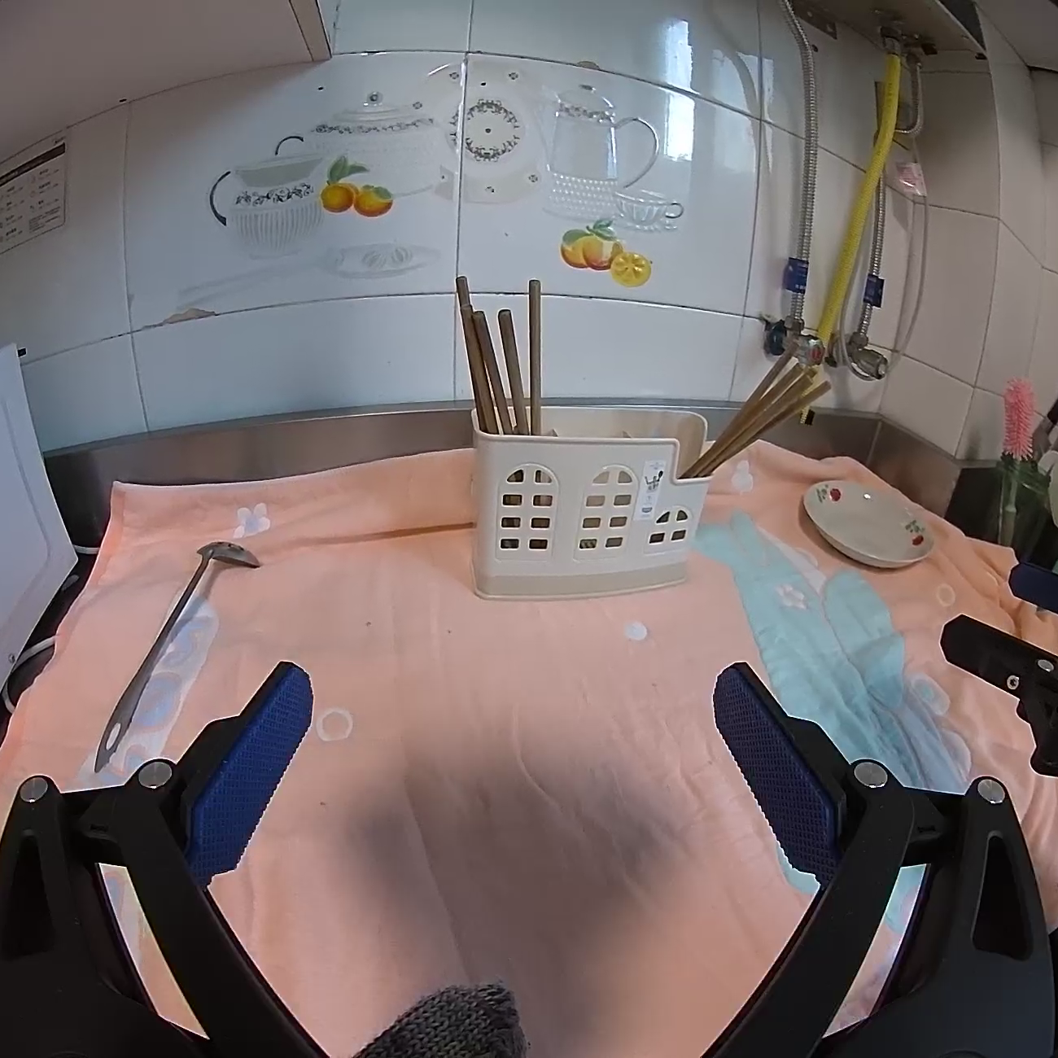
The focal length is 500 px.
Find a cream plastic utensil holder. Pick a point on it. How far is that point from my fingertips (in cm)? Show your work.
Where the fingertips would meet: at (511, 656), depth ≈ 13.1 cm
Cream plastic utensil holder: at (587, 509), depth ≈ 37.2 cm
Ahead = object depth − fingertip depth = 37.2 − 13.1 = 24.1 cm
Right of the fingertips ≈ 5.6 cm
Down from the fingertips ≈ -4.7 cm
Straight-line distance = √(ahead² + right² + down²) = √(24.1² + 5.6² + (-4.7)²) = 25.2 cm
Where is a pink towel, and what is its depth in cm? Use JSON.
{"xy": [514, 791], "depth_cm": 25.9}
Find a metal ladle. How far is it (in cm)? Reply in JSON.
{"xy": [225, 553], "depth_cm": 38.1}
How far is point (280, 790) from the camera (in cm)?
24.0
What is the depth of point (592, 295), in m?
0.460
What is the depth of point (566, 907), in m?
0.197
